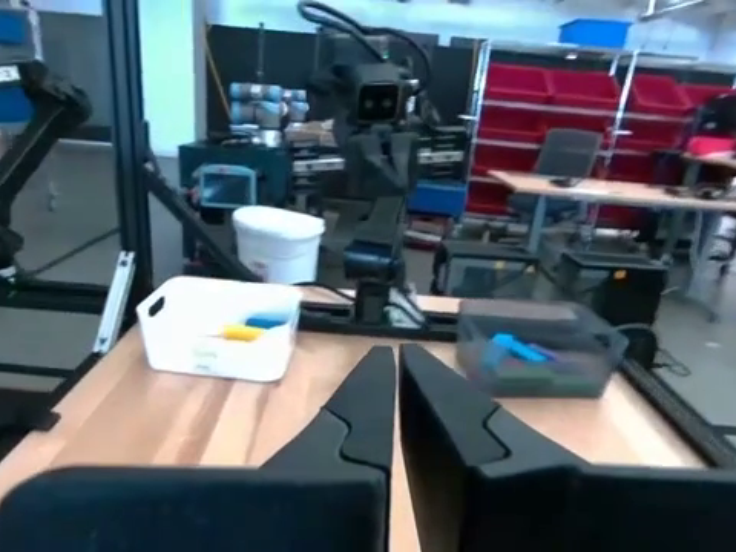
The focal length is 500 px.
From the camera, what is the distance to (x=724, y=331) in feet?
10.12

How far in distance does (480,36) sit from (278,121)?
2607 millimetres

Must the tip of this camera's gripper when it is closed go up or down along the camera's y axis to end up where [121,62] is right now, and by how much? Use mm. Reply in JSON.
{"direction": "up", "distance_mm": 310}

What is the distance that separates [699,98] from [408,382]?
5004mm

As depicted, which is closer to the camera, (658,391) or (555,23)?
(658,391)

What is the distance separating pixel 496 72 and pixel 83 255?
3.38 metres

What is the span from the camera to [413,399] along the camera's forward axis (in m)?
0.08

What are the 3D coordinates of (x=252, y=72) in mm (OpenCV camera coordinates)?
(-1049, -1829, 4424)

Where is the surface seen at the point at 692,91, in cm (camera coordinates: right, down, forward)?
(260.5, -148.8, 408.3)

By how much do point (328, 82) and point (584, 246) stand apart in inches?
143.32

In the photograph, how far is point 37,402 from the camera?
0.54m

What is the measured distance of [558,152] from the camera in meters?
3.72

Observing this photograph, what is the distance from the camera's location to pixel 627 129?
13.334 ft

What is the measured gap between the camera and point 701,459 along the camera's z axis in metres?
0.56

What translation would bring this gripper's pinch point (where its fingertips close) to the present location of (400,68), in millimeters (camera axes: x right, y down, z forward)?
(25, -221, 373)

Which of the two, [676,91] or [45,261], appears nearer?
[45,261]

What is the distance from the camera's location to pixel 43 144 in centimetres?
76.2

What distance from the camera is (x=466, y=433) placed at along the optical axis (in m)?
0.07

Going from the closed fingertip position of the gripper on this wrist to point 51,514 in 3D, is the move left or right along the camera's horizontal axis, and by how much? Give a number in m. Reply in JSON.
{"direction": "left", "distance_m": 0.029}

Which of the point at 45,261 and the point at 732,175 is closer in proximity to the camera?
the point at 45,261

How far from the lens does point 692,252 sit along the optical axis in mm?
3656

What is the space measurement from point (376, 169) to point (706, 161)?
4.12 metres

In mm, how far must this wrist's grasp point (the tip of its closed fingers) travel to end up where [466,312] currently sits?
620

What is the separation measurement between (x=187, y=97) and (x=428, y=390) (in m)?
4.76

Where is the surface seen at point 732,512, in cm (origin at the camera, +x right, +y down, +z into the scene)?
(2.6, 1.7, 3.6)

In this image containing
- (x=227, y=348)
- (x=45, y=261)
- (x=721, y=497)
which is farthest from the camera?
(x=45, y=261)

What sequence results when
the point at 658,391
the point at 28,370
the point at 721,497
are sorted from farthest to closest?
1. the point at 28,370
2. the point at 658,391
3. the point at 721,497
